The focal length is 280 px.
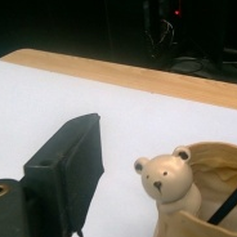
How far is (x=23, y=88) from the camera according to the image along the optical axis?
47.2cm

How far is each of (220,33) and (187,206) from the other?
1.595 metres

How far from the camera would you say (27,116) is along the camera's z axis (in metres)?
0.402

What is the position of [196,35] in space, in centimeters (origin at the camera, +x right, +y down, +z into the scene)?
(53.1, -56.6, 185.0)

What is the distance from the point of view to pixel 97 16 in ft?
4.778

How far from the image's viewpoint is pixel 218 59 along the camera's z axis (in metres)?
1.622

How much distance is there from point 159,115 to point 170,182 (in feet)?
0.731

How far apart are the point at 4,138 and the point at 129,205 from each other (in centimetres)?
19.7

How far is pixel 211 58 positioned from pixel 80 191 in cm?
176.6

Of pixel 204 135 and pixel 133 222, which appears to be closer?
pixel 133 222

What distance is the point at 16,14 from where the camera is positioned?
1.389 metres

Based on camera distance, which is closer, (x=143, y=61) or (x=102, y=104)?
(x=102, y=104)

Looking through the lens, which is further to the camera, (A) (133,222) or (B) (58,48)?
(B) (58,48)

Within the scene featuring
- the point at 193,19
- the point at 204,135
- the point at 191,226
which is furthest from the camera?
the point at 193,19

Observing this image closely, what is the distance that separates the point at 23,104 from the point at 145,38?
1.339m

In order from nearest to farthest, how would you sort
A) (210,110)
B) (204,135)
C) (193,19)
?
(204,135), (210,110), (193,19)

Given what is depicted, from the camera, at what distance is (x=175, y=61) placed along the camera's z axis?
2.010 metres

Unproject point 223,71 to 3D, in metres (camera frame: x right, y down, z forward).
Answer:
(0.709, -0.319, 1.808)

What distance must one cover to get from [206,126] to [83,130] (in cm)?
25.8

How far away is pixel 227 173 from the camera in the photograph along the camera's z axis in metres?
0.192

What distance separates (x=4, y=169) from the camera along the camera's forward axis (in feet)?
1.055

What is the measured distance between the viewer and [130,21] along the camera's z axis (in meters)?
1.531

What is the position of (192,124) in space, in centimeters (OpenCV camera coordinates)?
(9.0, 0.7, 32.9)
